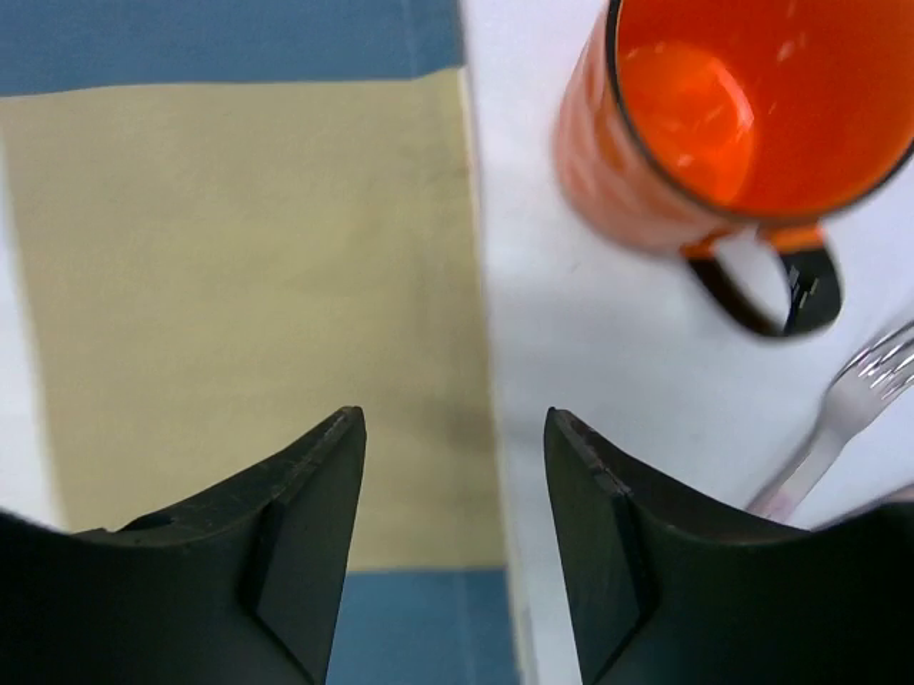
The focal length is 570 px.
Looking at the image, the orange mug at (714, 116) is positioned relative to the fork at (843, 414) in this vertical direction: up.
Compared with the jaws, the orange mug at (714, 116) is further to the right in the image.
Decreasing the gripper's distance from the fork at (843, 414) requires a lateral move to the right.
